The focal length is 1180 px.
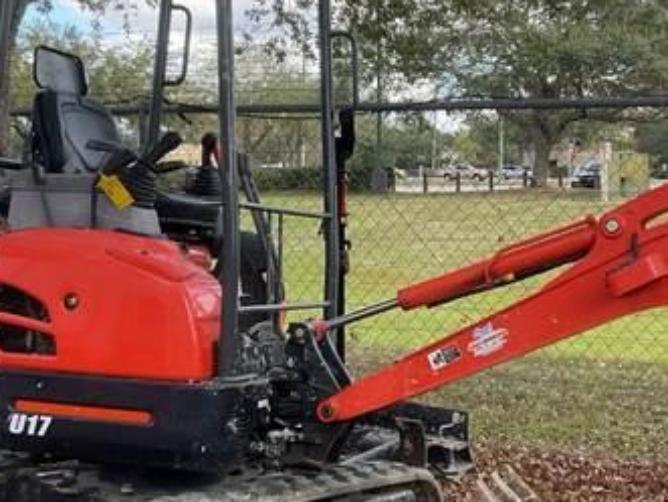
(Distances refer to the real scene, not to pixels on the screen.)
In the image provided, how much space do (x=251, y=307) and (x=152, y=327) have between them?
455mm

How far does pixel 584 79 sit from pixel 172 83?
3098 cm

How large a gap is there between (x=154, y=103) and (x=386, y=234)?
374 cm

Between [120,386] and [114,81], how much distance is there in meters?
7.51

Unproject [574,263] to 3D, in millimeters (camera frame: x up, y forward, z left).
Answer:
(-43, 4126, -850)

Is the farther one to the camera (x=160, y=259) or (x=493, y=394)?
(x=493, y=394)

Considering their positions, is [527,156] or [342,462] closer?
[342,462]

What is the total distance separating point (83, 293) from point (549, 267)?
5.73 ft

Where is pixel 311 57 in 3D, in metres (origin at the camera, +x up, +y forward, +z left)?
(1.30, 7.92, 0.15)

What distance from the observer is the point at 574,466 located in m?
6.19

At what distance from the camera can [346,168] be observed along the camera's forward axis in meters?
6.10

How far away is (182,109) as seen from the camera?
247 inches

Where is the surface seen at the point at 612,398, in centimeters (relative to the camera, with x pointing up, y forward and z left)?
(-102, 804, -192)

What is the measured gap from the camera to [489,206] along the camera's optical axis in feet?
30.9

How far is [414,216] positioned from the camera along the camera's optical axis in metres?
9.32

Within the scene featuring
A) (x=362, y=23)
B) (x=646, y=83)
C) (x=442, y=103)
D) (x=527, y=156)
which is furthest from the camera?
(x=646, y=83)

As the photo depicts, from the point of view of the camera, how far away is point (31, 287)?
4633 millimetres

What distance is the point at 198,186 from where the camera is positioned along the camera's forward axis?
17.8ft

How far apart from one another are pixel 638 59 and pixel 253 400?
98.9 ft

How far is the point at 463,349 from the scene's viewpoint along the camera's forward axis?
4248 mm

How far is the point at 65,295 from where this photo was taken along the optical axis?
4559mm

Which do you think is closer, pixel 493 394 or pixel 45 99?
pixel 45 99

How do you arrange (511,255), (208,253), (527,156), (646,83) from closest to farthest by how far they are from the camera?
1. (511,255)
2. (208,253)
3. (527,156)
4. (646,83)
